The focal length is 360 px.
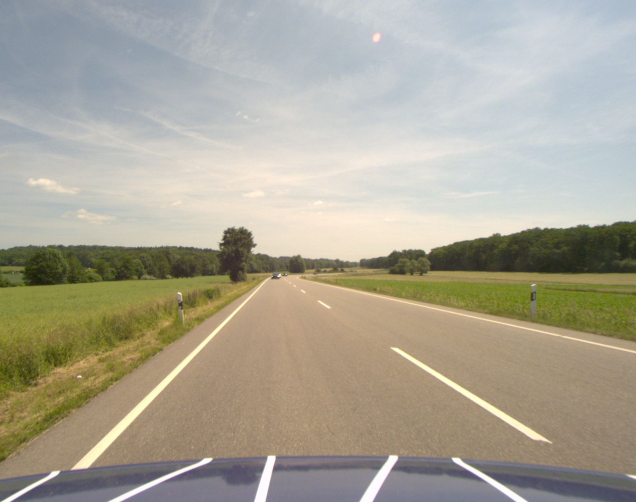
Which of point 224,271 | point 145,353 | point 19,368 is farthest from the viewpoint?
point 224,271

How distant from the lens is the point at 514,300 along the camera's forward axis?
37.1 m

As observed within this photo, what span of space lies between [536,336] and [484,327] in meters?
1.49

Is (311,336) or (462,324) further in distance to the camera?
(462,324)

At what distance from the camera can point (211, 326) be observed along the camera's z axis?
10.7 m

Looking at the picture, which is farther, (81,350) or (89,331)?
(89,331)

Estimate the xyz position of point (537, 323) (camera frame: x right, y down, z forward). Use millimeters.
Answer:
(5964, 2042, 10701)

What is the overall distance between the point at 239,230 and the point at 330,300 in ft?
142

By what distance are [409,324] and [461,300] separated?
2715 cm

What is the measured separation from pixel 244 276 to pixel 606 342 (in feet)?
177

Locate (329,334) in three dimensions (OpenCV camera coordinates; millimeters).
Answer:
(265, 2195, 9403)

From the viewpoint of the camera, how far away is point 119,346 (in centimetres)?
993

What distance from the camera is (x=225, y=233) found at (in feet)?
201

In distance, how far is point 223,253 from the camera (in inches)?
2238

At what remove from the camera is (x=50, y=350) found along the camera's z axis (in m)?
6.67

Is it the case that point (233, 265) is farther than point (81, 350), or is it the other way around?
point (233, 265)

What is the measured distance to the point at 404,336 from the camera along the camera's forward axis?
30.1 feet

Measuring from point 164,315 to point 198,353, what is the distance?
23.8 feet

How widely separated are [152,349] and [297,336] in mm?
3554

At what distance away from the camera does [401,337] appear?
890 cm

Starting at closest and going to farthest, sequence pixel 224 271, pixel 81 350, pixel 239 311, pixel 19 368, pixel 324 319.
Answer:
pixel 19 368 → pixel 81 350 → pixel 324 319 → pixel 239 311 → pixel 224 271

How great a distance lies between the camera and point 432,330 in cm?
1007

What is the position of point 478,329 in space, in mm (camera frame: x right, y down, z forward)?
(4241, 2132, 10234)
